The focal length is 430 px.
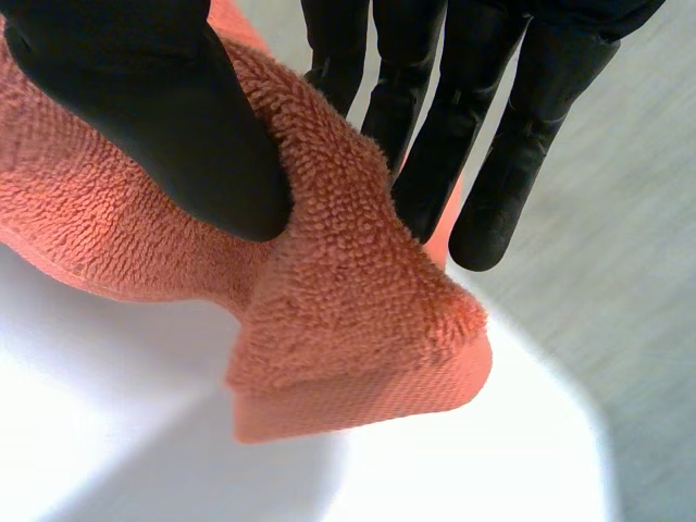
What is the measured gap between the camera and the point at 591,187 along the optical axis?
1.724 ft

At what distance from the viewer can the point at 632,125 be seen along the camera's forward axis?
0.491 metres

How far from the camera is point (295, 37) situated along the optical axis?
25.39 inches

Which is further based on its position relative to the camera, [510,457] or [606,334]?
[606,334]

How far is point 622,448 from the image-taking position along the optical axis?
58.8cm

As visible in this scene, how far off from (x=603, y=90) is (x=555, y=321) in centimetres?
29.7

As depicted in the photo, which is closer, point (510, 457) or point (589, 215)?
point (510, 457)

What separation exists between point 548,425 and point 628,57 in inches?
16.48

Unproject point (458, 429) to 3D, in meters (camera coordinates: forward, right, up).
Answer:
(0.365, 0.098, -0.147)

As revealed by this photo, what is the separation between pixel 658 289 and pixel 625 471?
26.8 cm

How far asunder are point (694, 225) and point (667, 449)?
0.996 feet

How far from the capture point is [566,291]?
57.0 cm

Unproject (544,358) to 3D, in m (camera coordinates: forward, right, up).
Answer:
(0.588, 0.276, -0.139)

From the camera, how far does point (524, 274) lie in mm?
588

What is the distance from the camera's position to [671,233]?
50.1 centimetres

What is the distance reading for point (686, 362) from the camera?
1.733ft

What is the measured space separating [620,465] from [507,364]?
27.2 cm

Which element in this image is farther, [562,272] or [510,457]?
[562,272]

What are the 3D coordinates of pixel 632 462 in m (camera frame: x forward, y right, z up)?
(0.587, 0.398, -0.284)

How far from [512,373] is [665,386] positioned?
0.754ft

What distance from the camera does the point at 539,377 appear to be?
0.524m
